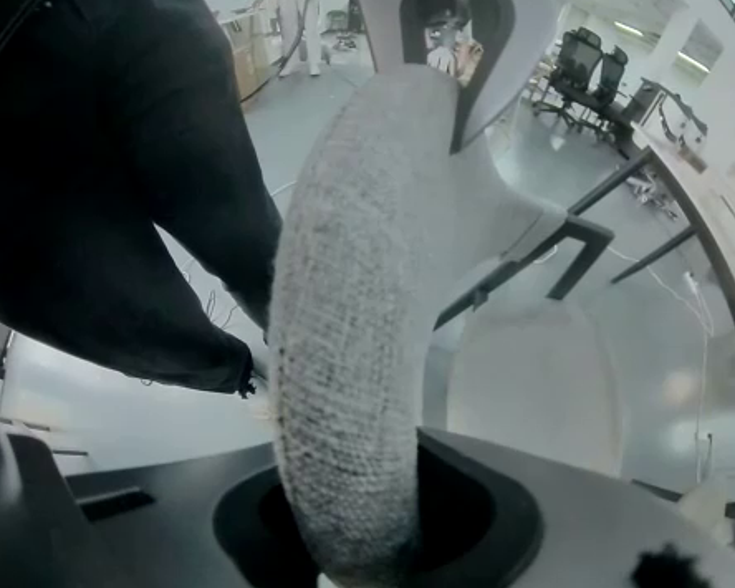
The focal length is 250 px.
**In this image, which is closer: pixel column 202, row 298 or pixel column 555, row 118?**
pixel column 202, row 298

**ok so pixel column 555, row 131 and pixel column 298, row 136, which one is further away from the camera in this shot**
pixel column 555, row 131

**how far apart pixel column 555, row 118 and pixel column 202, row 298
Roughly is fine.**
4.2 m

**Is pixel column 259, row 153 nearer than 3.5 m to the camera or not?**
yes

